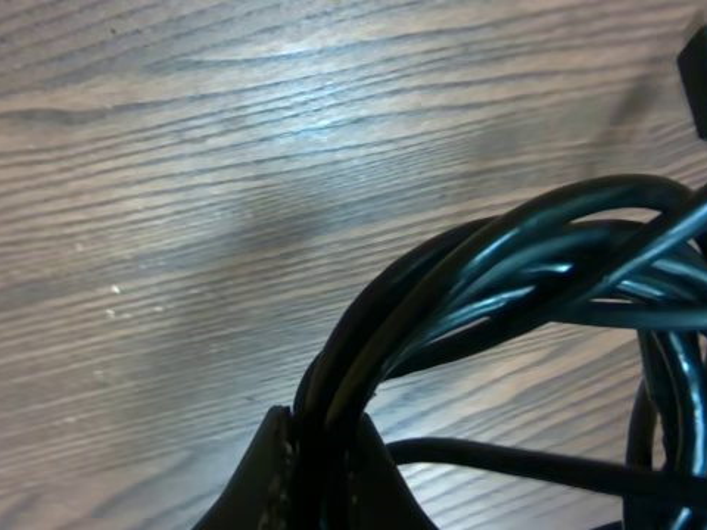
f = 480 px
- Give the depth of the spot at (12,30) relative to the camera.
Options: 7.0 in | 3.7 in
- 7.0 in
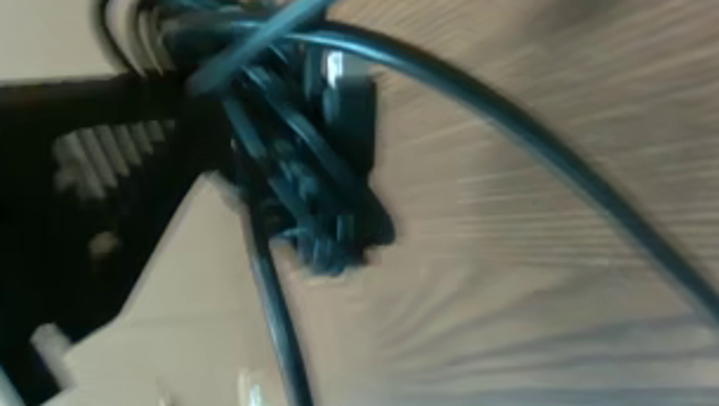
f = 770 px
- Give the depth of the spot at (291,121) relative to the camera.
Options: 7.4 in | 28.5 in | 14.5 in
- 7.4 in
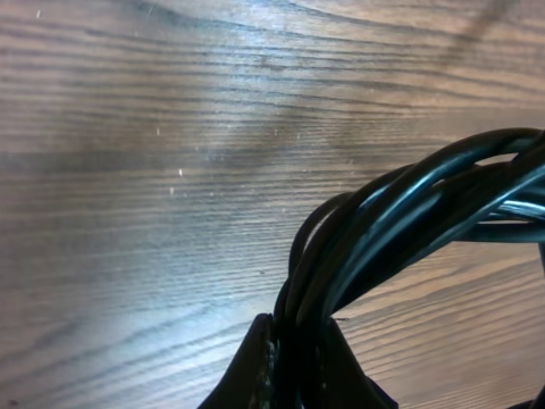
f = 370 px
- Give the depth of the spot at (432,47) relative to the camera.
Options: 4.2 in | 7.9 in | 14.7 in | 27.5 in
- 7.9 in
